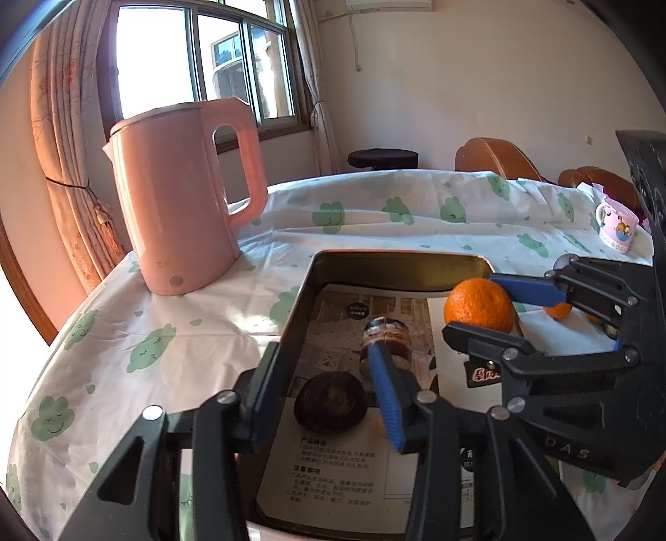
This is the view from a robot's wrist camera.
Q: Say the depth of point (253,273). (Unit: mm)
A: 283 millimeters
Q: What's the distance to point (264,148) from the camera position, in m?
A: 1.465 meters
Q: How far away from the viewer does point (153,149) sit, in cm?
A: 18.6 centimeters
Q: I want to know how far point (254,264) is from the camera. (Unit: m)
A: 0.301 meters
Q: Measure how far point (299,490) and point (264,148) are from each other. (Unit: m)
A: 1.738 meters
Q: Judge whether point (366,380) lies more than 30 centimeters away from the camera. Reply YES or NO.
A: NO
